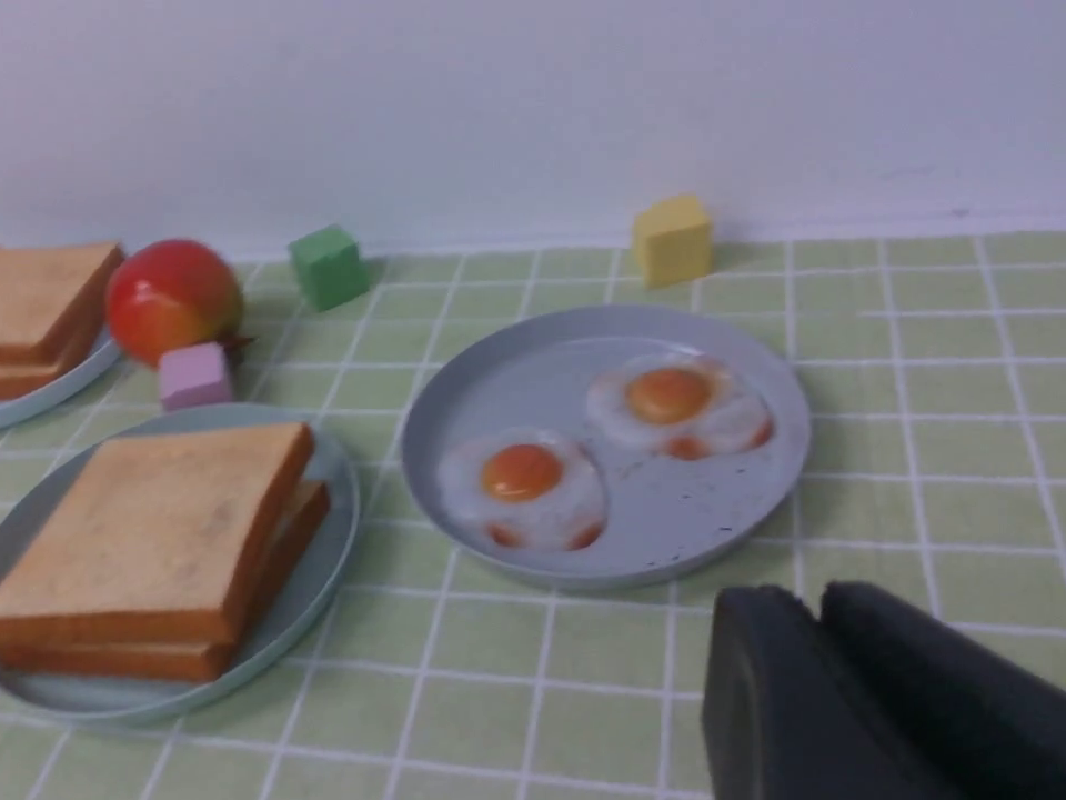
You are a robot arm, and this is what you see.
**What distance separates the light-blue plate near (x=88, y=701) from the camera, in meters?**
0.427 m

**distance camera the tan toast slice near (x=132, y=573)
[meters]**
0.415 m

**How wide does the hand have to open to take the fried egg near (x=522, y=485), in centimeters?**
7.6 cm

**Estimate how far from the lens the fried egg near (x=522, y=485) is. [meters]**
0.464 m

